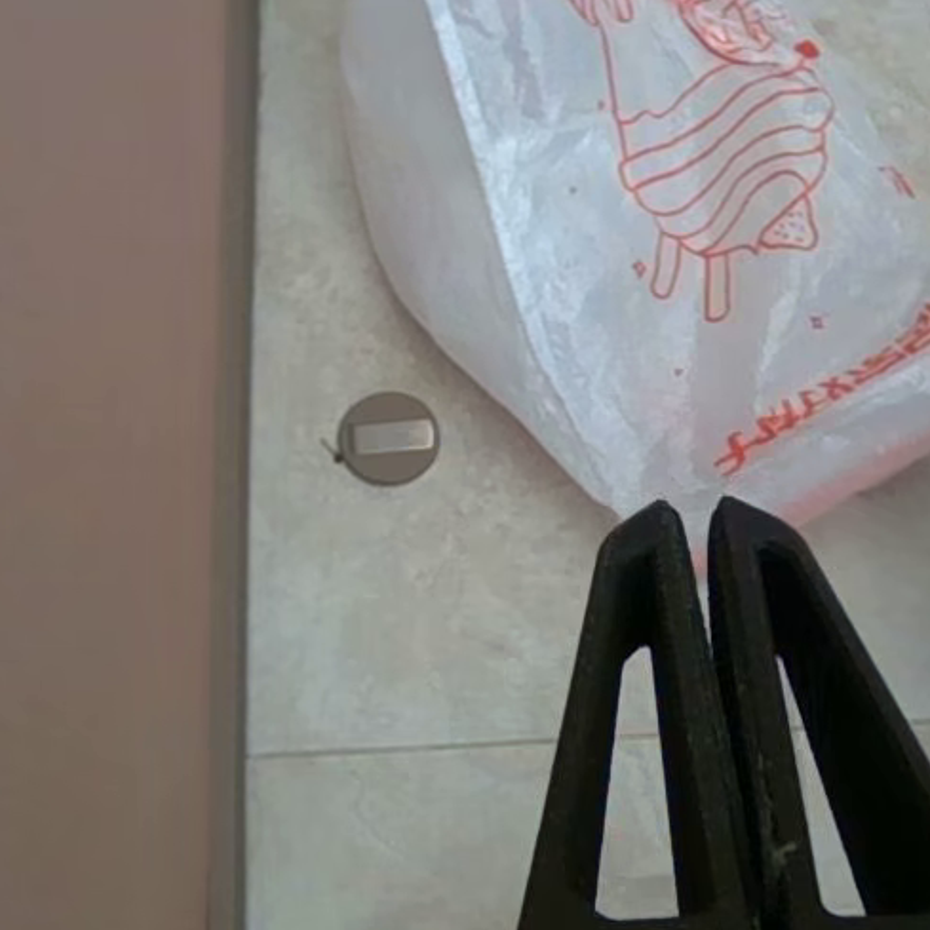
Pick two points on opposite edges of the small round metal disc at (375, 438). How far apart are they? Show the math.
Physical size ≈ 5.8 cm
Opposite edges: (339, 438), (438, 438)
Apparent size = 438 − 339 = 99 px
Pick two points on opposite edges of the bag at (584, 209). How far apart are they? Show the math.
Physical size ≈ 28.0 cm
Opposite edges: (410, 309), (833, 67)
Apparent size = √((833 − 410)² + (309 − 67)²) = 487 px
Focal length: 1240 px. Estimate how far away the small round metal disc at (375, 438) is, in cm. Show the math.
Depth = focal length × physical size / apparent size = 1240 × 5.8 / 99 = 72.6 cm
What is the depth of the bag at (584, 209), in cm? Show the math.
Depth = focal length × physical size / apparent size = 1240 × 28.0 / 487 = 71.3 cm
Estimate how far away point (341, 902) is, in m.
0.639
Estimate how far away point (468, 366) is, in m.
0.689
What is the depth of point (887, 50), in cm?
85.4
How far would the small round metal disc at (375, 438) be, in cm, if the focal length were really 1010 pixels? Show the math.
Depth = focal length × physical size / apparent size = 1010 × 5.8 / 99 = 59.2 cm
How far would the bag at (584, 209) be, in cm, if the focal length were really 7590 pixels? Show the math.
Depth = focal length × physical size / apparent size = 7590 × 28.0 / 487 = 436.4 cm
